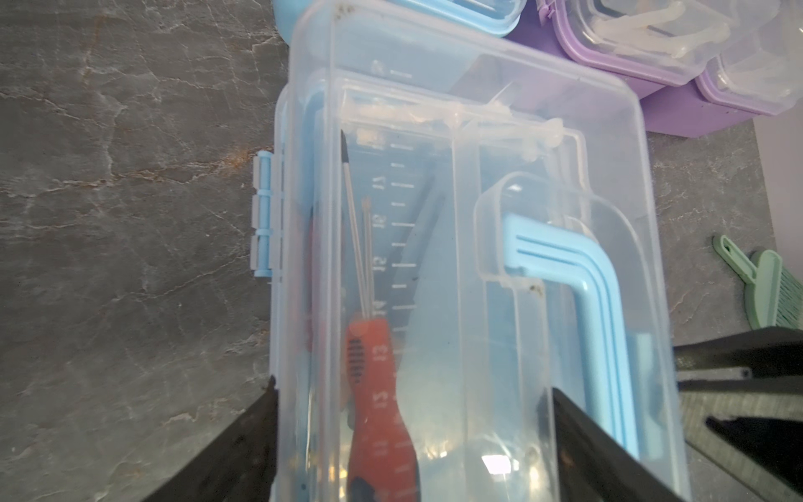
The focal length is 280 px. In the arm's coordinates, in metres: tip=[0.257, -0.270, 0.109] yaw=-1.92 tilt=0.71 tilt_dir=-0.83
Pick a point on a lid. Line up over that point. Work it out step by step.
Lid: pixel (656, 40)
Spot straight below the gripper: (349, 351)
Gap right in the image: about 0.202 m
Gap up in the image: about 0.203 m
Image right, in the arm's axes = (cos(yaw), sin(yaw)) = (cos(-1.92), sin(-1.92)) = (-0.342, -0.940)
Image up, in the arm's axes = (-sin(yaw), cos(yaw)) = (0.940, -0.342)
Move = gap right * image right + gap up * image up = 0.202 * (-0.342, -0.940) + 0.203 * (0.940, -0.342) = (0.122, -0.259) m
Target = tip + move = (0.257, -0.270) + (0.122, -0.259) = (0.379, -0.529) m
Distance to move = sqrt(0.122^2 + (-0.259)^2) = 0.286 m
Already lined up (within 0.02 m)? 0.286 >= 0.02, so no
